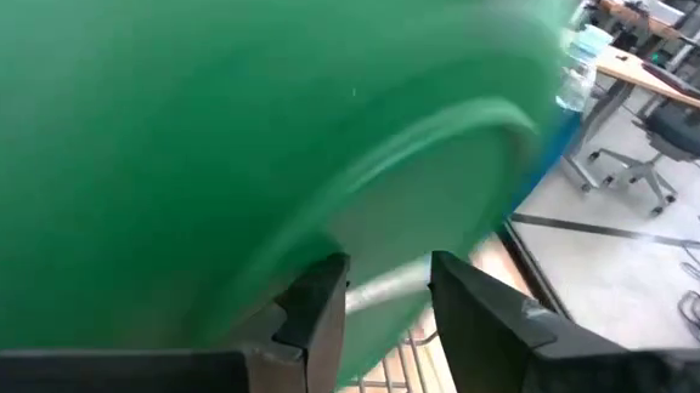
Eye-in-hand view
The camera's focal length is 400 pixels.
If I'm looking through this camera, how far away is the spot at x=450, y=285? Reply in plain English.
Approximately 0.09m.
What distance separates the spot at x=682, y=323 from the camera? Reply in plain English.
About 2.04m.
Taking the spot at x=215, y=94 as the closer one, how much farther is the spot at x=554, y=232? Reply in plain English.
That's about 2.23m.
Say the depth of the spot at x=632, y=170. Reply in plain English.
Estimated at 2.98m.
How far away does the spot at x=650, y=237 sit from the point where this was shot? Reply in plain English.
The spot at x=650, y=237 sits about 2.62m away.
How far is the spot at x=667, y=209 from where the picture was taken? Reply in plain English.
3.03m.
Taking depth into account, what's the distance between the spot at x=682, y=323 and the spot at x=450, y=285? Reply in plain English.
It's about 2.69m.
